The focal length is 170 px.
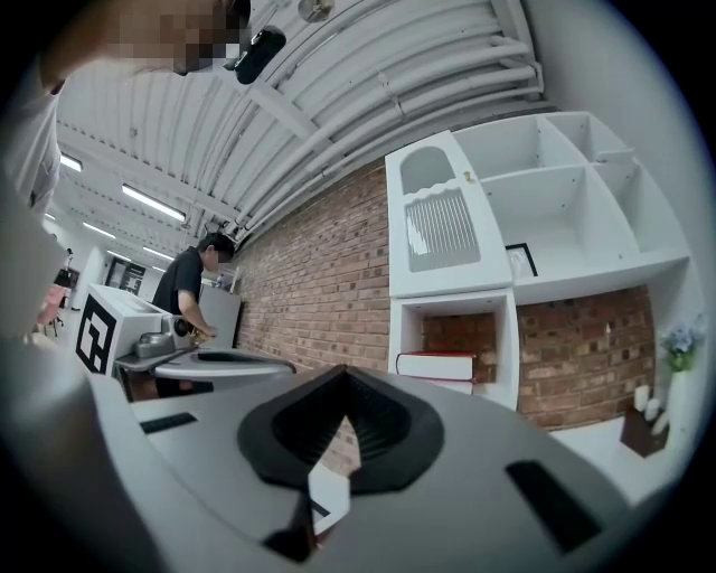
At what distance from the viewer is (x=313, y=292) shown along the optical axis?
44.90 inches

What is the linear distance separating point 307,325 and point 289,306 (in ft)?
0.948

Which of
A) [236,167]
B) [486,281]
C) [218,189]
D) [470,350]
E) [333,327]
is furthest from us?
[218,189]

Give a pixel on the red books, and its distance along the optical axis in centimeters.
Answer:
(437, 366), 32.1 centimeters

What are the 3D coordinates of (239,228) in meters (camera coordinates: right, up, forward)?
(-1.736, 0.881, 2.261)

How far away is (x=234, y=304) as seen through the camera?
1739 millimetres

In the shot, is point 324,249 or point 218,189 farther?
point 218,189

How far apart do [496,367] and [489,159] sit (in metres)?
0.830

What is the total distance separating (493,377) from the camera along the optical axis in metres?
0.440

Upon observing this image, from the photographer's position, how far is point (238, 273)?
2.461 meters

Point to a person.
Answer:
(197, 284)

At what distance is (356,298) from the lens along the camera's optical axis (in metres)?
0.910

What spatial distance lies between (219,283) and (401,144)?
7.555 ft

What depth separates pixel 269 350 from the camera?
4.214 ft

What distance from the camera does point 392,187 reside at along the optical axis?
55.7 centimetres

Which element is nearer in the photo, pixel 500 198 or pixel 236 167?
pixel 500 198

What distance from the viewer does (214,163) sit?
1.430 meters

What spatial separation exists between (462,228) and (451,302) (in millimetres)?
190

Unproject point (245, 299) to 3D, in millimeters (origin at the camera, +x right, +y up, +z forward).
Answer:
(-1348, -171, 1927)
